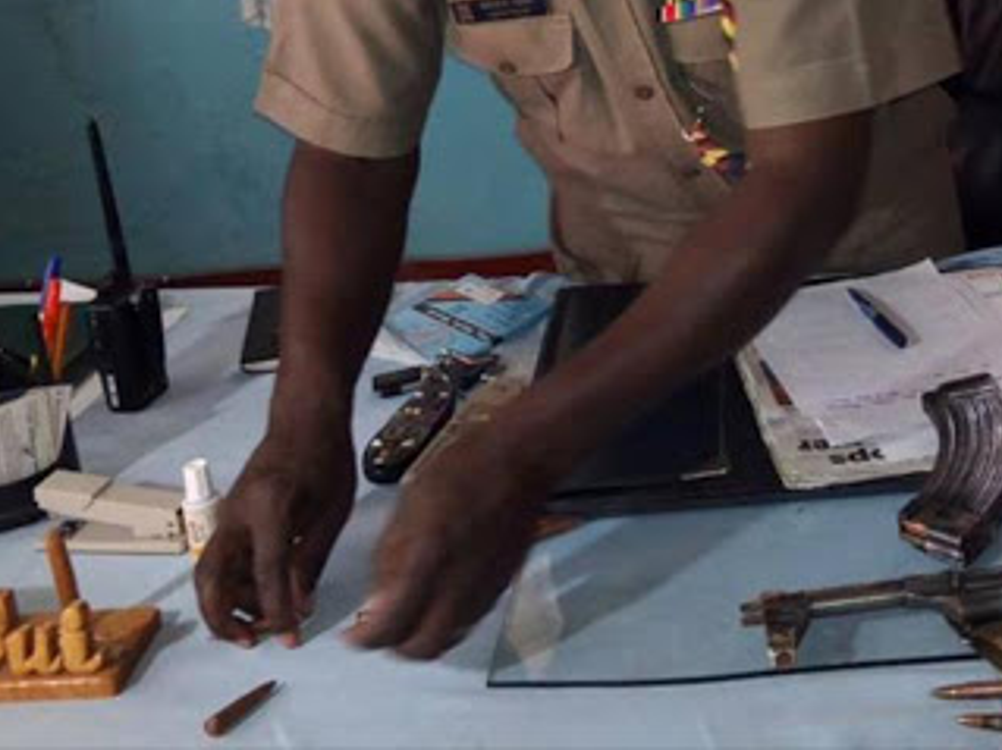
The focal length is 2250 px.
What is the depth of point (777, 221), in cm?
155.1
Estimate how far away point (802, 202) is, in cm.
156.9
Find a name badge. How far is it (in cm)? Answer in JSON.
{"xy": [501, 7], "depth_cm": 179.7}
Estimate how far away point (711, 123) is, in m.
1.848
